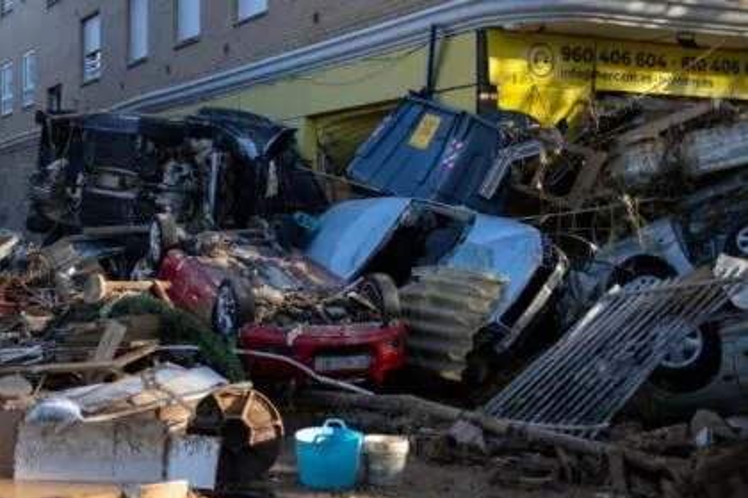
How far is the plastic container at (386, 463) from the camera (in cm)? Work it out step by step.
Endpoints: (386, 434), (386, 486)
Physical size ≈ 31.3 cm
Size in pixels = 486 - 434 = 52 px
Focal length ≈ 1050 px
Depth = focal length × physical size / size in pixels = 1050 × 31.3 / 52 = 632.0 cm
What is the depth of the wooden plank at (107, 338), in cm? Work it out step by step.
Endpoints: (118, 320), (100, 362)
Physical size ≈ 36.2 cm
Size in pixels = √((118 - 100)² + (362 - 320)²) = 46 px
Depth = focal length × physical size / size in pixels = 1050 × 36.2 / 46 = 826.3 cm
